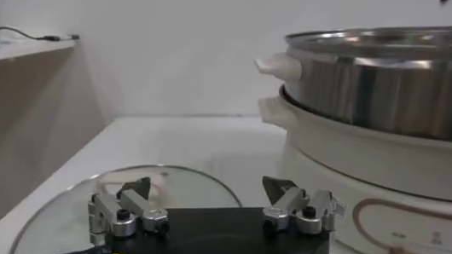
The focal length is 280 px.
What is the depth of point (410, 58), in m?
0.219
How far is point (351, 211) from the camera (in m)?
0.285
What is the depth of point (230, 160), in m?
0.518
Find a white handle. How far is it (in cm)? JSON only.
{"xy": [280, 66], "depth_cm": 32.0}
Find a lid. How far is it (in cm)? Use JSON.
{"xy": [55, 234], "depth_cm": 34.7}
